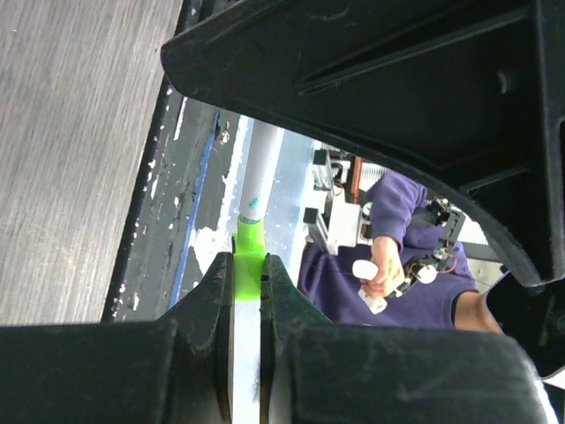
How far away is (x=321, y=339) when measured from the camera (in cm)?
3.3

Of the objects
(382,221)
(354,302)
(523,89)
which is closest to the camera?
(523,89)

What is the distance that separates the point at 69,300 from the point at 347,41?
15.0cm

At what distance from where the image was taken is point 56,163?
14.2cm

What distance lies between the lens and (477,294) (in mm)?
1029

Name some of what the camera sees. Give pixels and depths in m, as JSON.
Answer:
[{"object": "green cap", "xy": [248, 243], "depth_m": 0.134}]

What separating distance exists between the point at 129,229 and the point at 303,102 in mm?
139

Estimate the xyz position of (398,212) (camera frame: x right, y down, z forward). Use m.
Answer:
(0.253, 0.001, 0.862)

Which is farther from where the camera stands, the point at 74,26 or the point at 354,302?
the point at 354,302

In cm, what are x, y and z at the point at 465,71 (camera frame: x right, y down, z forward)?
(4.2, -3.2, 9.1)

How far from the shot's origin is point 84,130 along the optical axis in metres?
0.155

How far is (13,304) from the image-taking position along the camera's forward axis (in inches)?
5.15

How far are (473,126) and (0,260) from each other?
0.498 ft

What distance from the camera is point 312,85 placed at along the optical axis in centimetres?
9.5

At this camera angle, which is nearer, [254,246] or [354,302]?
[254,246]

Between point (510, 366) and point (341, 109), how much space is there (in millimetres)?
75

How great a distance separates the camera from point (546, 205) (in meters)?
0.097

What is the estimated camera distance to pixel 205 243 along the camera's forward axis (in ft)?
0.944
